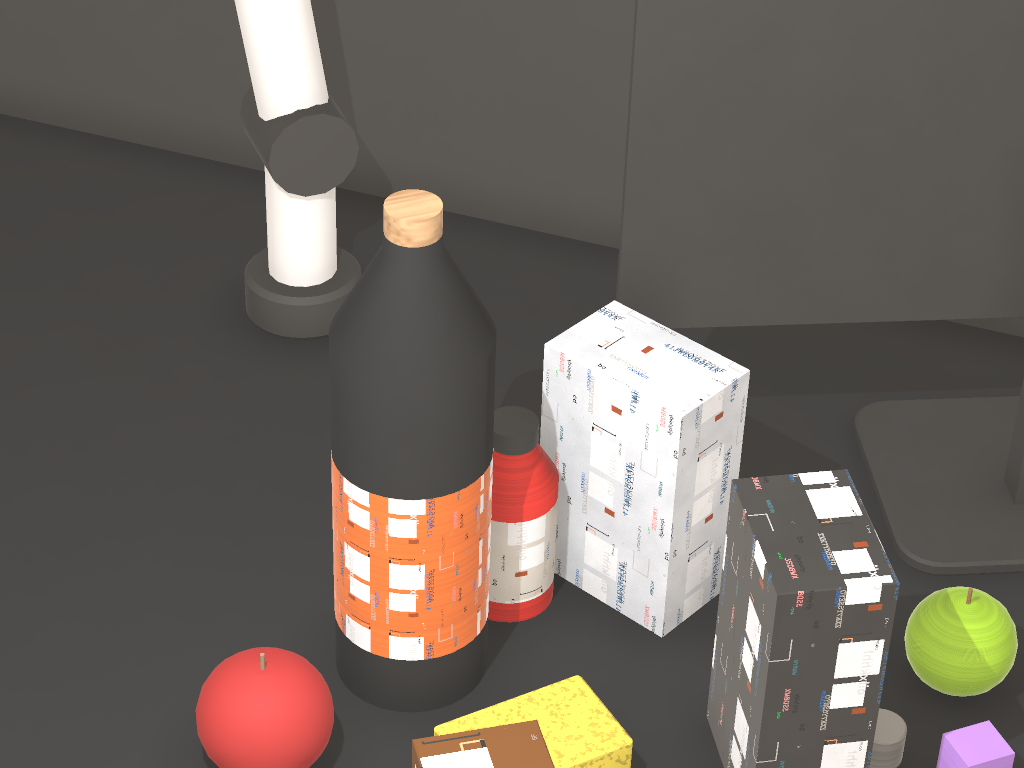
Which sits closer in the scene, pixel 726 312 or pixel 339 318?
pixel 339 318

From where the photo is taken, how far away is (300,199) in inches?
62.12

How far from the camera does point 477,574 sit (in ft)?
4.275

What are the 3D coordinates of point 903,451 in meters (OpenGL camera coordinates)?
(0.254, -0.044, -1.530)

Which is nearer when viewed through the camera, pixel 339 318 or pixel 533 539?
pixel 339 318

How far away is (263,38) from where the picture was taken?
150.2cm

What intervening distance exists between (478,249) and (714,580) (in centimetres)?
40.9

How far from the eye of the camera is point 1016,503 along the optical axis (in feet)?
4.881

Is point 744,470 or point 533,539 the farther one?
point 744,470

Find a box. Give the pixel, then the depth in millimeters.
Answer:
[800, 625], 1180 millimeters

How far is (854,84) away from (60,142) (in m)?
0.745

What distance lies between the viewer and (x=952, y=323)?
1.668 m

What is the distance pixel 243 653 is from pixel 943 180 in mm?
486

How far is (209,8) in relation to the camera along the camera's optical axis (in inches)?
68.53

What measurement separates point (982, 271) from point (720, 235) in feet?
0.540

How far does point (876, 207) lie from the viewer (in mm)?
1377

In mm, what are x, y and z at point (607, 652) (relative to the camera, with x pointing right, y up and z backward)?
(56, -158, -1382)

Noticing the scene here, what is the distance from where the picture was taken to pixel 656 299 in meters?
1.400
